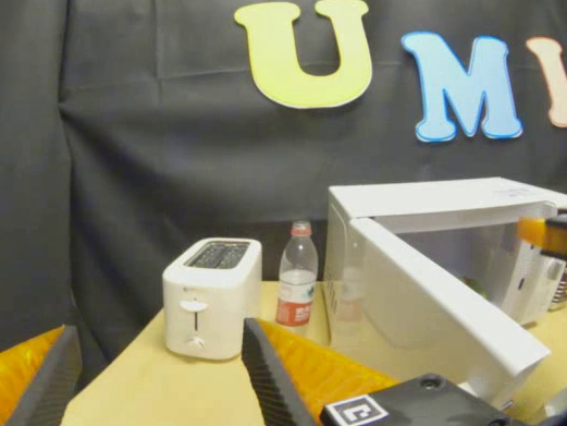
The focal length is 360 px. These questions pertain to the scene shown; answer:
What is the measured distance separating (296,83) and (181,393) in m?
0.760

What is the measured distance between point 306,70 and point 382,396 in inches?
33.04

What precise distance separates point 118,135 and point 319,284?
649 mm

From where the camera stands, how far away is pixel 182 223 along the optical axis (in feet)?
2.787

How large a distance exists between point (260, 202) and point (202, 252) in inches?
10.82

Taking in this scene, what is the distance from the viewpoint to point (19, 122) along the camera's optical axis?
589 millimetres

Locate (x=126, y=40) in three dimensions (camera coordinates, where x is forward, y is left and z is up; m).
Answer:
(0.749, 0.386, 0.523)

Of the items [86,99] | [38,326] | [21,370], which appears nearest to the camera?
[21,370]

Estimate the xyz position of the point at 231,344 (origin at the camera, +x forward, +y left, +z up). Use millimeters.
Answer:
(519, 66, -238)

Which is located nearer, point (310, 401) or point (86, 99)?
point (310, 401)

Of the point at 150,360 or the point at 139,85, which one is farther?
the point at 139,85

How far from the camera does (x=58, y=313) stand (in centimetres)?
72.0

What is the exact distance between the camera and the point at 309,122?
32.00 inches

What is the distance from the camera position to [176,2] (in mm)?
766

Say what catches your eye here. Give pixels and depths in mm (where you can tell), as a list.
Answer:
- door (436, 313)
- toaster (211, 297): 488 mm

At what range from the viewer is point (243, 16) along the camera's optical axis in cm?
77.2

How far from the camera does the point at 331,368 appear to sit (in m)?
0.114

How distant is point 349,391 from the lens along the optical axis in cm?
9.9
